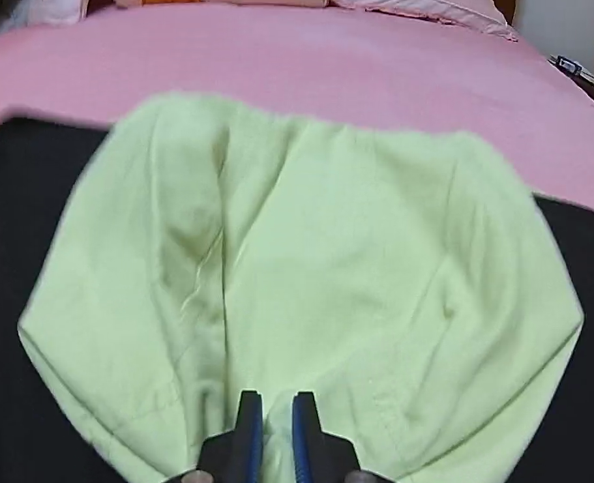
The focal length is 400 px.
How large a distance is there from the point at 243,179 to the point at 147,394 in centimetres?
12.6

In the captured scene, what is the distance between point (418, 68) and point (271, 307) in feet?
1.808

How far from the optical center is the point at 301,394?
112 millimetres

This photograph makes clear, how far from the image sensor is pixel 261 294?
15.7cm

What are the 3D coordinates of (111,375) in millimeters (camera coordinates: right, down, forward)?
(-59, 41, 111)

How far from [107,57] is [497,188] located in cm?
59.4

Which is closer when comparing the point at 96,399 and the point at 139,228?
the point at 96,399

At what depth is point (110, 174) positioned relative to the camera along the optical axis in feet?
0.582

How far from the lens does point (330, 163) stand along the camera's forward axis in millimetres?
226

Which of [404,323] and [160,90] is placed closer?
[404,323]

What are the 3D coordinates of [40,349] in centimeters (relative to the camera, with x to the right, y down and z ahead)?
(-9.2, 3.6, 11.8)

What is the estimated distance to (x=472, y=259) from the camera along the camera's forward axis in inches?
6.53

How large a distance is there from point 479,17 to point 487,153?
1.165m

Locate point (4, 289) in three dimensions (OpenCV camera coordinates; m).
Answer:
(-0.135, 0.017, 0.149)

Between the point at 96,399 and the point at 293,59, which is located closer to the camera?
the point at 96,399

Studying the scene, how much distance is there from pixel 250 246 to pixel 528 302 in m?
0.123

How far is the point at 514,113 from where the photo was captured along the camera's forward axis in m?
0.478

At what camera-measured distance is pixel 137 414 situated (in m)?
0.102

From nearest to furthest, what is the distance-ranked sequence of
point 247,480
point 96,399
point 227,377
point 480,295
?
point 247,480, point 96,399, point 227,377, point 480,295

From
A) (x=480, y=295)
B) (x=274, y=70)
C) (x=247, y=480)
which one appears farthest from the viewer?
(x=274, y=70)

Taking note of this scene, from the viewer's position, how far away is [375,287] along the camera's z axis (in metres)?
0.161

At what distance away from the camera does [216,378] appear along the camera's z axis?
4.80 inches

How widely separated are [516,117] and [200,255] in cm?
48.6
